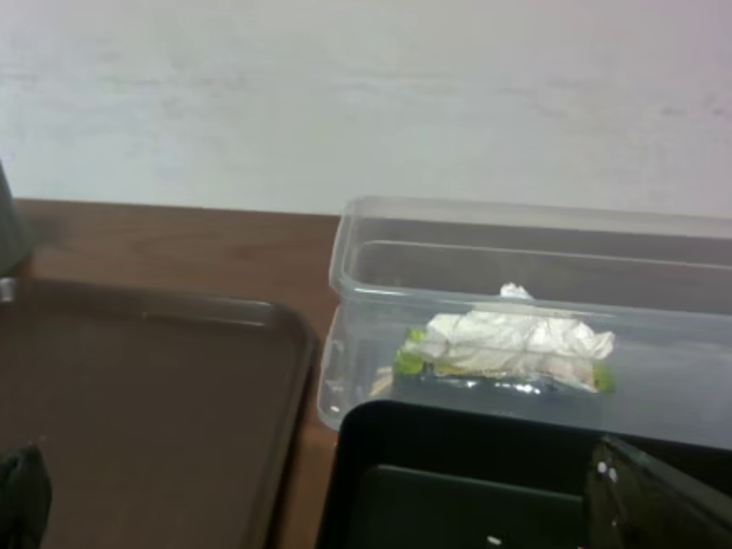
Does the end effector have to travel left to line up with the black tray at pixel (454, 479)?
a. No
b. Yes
a
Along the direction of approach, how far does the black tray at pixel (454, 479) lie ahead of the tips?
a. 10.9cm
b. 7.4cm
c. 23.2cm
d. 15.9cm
d
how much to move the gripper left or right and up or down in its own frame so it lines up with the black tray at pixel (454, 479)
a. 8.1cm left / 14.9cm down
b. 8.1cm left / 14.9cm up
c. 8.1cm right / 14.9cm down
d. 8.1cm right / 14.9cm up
c
